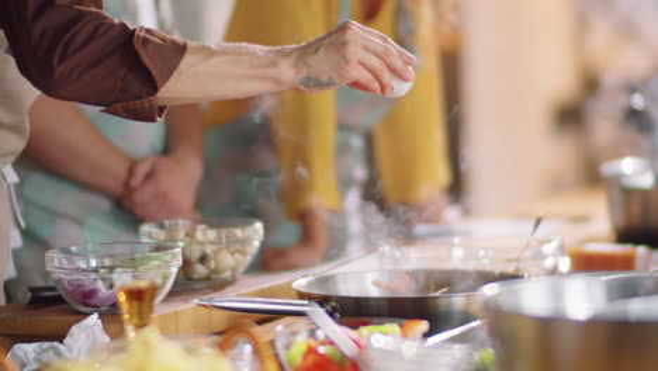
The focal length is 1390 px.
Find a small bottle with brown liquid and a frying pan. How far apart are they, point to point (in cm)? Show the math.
Small bottle with brown liquid: at (135, 304), depth: about 143.9 cm
Frying pan: at (390, 295), depth: about 160.5 cm
Difference across the image: about 27.1 cm
Depth difference = 160.5 - 143.9 = 16.6 cm
Total distance = sqrt(difference across the image^2 + depth difference^2) = sqrt(27.1^2 + 16.6^2) = 31.8 cm
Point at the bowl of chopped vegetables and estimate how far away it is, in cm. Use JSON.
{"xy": [110, 271], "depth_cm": 155.0}
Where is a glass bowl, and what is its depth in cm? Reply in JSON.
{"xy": [482, 255], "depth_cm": 186.7}
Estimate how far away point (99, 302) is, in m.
1.56
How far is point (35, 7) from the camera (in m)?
1.56
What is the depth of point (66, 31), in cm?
155.1
